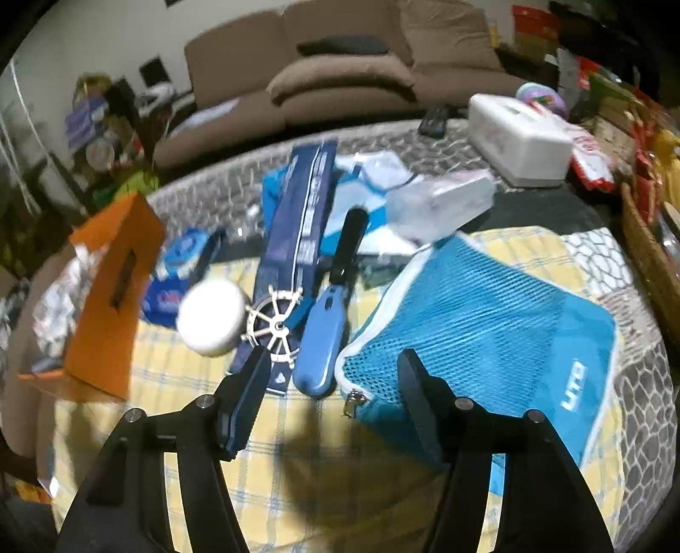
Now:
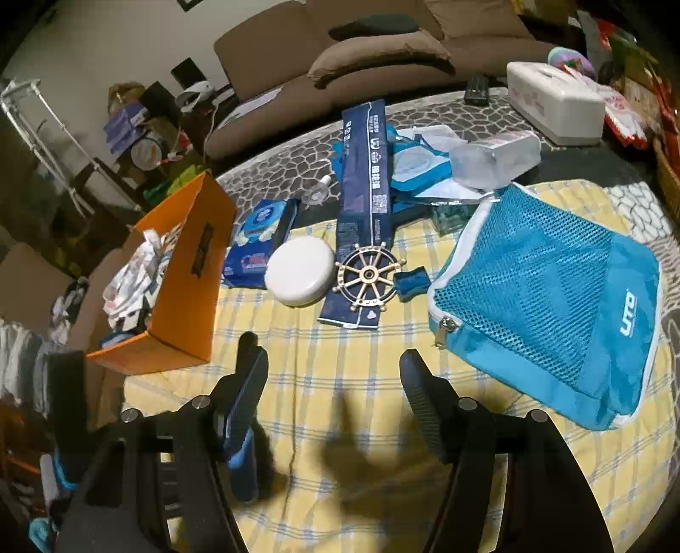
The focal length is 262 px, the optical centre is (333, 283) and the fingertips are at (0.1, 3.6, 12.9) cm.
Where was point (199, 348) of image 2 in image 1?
[116, 386]
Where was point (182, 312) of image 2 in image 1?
[99, 347]
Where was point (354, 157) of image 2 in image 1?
[290, 196]
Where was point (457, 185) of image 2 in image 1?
[391, 234]
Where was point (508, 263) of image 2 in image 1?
[437, 328]
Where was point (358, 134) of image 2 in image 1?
[301, 174]
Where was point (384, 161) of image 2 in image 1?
[322, 205]
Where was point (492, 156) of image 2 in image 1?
[434, 204]
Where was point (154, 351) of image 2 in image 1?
[74, 385]
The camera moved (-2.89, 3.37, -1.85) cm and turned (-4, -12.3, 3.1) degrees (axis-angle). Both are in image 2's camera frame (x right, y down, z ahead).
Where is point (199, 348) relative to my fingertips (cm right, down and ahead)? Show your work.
Same point in image 1: (116, 386)
Lens distortion: too large to triangulate
Depth ~ 27.2 cm
Right of the camera ~ -15.7 cm
Down from the camera ~ 7.7 cm
Offset = (right, down, depth) - fingertips = (-15.7, 7.7, 27.2) - (0.1, 3.6, 12.9) = (-15.8, 4.1, 14.3) cm
Between the fingers? no
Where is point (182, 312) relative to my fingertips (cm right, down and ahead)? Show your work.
Same point in image 1: (99, 347)
Lens distortion: too large to triangulate
Depth ~ 26.2 cm
Right of the camera ~ -17.3 cm
Down from the camera ~ 3.3 cm
Offset = (right, down, depth) - fingertips = (-17.3, 3.3, 26.2) - (0.1, 3.6, 12.9) = (-17.4, -0.3, 13.3) cm
Between the fingers? no
